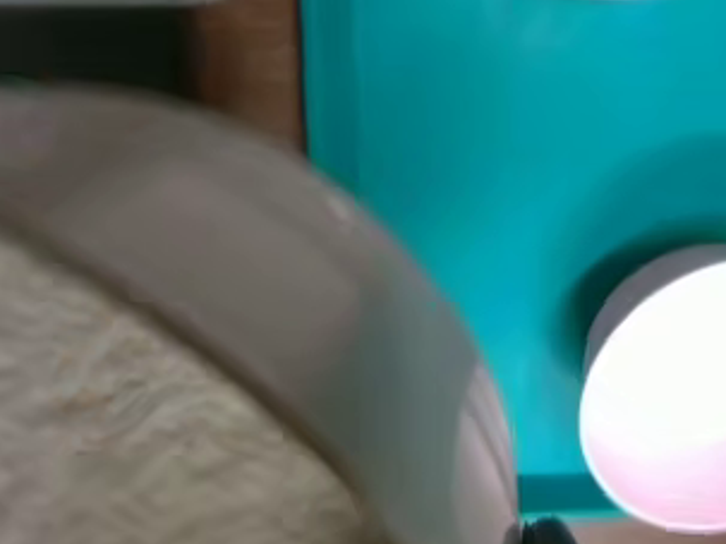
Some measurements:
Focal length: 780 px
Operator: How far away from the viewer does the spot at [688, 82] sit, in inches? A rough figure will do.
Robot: Roughly 11 inches
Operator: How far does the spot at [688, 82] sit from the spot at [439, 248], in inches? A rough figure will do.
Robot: Roughly 4 inches
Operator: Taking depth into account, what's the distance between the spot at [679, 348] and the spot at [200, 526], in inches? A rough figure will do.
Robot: Roughly 10 inches
